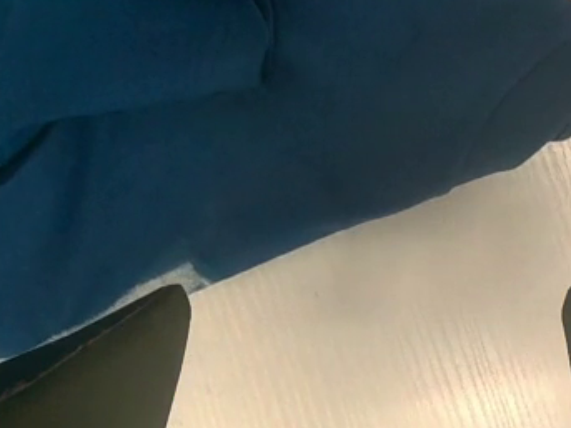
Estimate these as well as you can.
distance camera the blue cloth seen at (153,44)
[a] 44 centimeters
[b] 73 centimeters
[c] 27 centimeters
Answer:
[c]
Need the left-right offset of the blue cloth wrt the fingertips.
[a] left 9 centimeters
[b] right 9 centimeters
Answer:
[a]
